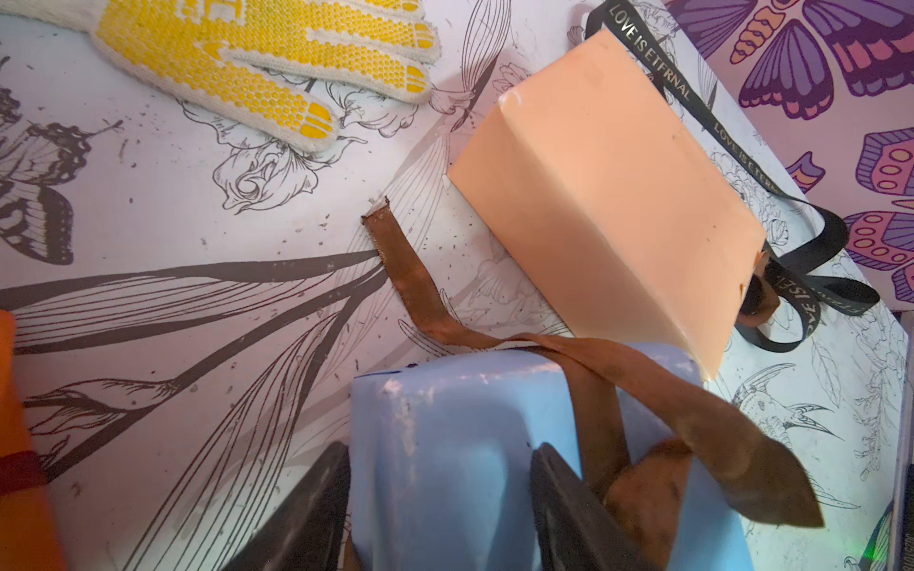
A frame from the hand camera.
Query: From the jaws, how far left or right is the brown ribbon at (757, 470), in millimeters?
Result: I'd say 96 millimeters right.
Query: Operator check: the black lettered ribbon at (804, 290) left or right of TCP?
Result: right
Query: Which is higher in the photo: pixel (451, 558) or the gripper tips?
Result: In the photo, the gripper tips appear higher than pixel (451, 558).
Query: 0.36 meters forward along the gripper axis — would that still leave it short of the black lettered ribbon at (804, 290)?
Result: No
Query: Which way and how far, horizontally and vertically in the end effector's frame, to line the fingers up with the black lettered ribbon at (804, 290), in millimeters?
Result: It's 313 millimeters right and 43 millimeters down.
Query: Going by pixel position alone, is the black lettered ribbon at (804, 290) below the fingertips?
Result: No.
